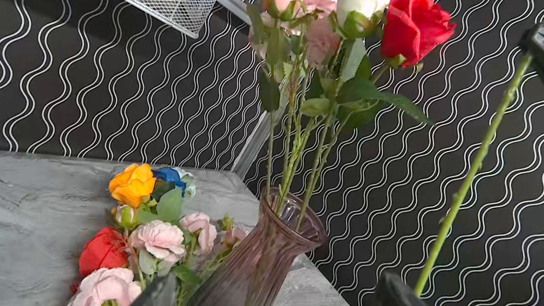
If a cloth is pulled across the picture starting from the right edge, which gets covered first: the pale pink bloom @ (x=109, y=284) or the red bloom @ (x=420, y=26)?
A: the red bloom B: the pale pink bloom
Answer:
A
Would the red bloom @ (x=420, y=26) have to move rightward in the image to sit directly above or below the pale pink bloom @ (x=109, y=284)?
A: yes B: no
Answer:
B
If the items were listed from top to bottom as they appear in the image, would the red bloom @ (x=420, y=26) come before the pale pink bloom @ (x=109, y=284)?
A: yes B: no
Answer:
A
